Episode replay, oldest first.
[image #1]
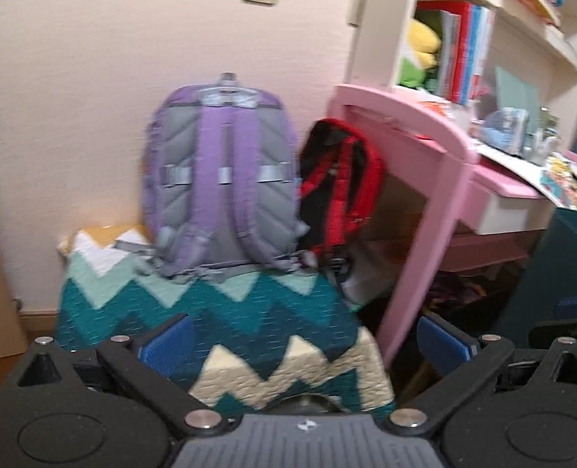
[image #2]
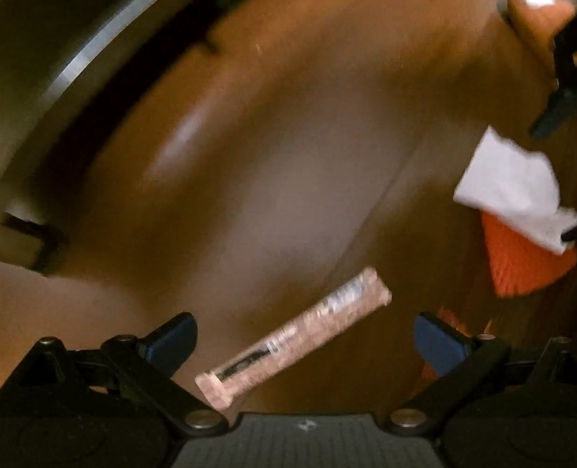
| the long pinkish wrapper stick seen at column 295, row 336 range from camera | 10.2 inches. |
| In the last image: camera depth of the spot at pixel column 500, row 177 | 10.7 inches. |
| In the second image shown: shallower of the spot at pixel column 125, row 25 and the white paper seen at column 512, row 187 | The spot at pixel column 125, row 25. |
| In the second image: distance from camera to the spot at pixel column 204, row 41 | 12.5 inches. |
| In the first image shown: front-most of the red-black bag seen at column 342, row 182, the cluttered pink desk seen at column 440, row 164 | The cluttered pink desk. |
